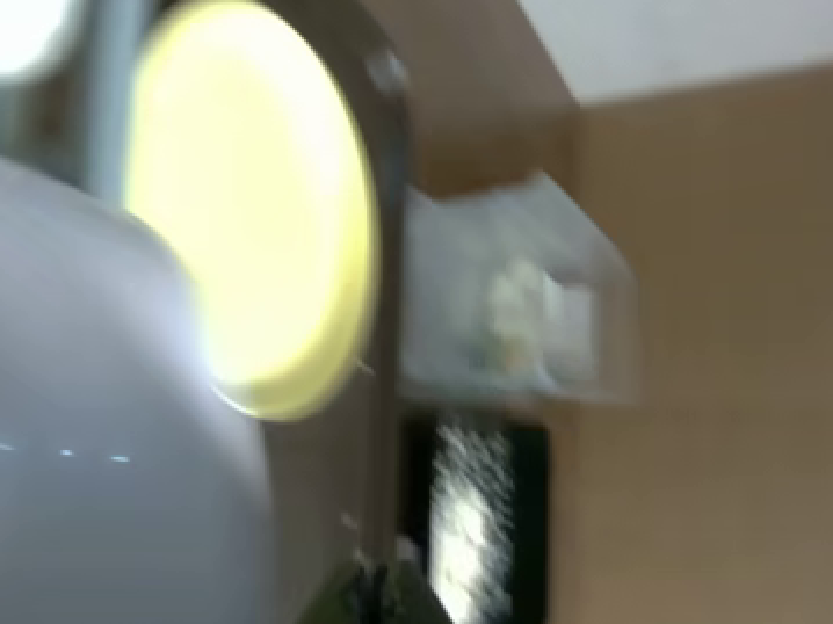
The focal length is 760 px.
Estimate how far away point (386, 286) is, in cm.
47.8
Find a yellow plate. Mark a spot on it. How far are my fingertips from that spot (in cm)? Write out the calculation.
Where the fingertips would meet: pixel (354, 597), depth ≈ 9.5 cm
Yellow plate: pixel (251, 179), depth ≈ 36.2 cm
Ahead = object depth − fingertip depth = 36.2 − 9.5 = 26.7 cm
Right of the fingertips ≈ -5.2 cm
Down from the fingertips ≈ -10.6 cm
Distance = √(ahead² + right² + down²) = √(26.7² + (-5.2)² + (-10.6)²) = 29.2 cm
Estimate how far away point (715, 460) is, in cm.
91.5
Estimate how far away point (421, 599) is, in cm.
8.0
